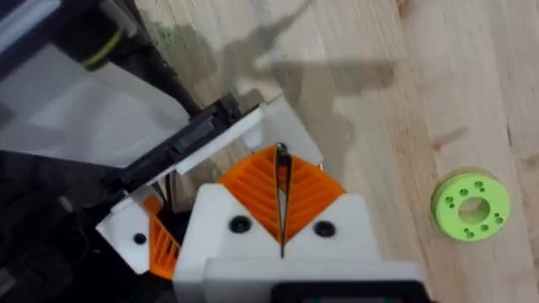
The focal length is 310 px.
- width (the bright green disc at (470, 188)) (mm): 88
